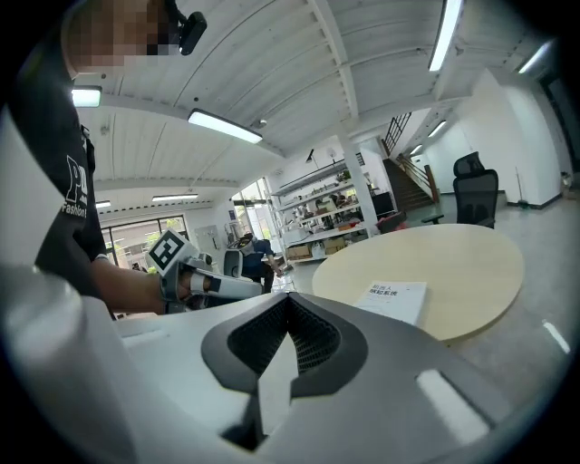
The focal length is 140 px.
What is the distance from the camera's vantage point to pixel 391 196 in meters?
3.627

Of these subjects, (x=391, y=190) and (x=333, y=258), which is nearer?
(x=333, y=258)

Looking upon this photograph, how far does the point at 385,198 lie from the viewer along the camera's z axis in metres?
3.600

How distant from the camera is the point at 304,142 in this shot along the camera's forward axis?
117.34 inches

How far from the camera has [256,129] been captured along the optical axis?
7.084 feet

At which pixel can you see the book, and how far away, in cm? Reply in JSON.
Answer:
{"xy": [391, 299], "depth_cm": 31.7}

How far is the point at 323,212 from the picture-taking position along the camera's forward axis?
2.715 m

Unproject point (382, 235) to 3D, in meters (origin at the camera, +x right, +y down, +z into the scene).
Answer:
(0.741, 0.062, 0.987)

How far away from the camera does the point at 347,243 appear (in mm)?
2509

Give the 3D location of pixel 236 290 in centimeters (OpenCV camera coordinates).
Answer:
(-7.6, 8.9, 17.6)

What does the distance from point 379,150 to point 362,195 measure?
24.348 ft

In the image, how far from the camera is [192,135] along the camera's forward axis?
1.671 m

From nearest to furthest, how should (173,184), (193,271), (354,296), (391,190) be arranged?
(193,271) < (354,296) < (173,184) < (391,190)

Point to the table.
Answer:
(462,258)

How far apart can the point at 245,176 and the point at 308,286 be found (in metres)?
3.641

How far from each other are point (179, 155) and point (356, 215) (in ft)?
16.901

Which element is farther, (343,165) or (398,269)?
(343,165)

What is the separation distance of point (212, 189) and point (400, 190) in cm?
689.1

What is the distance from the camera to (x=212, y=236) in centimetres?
457.1
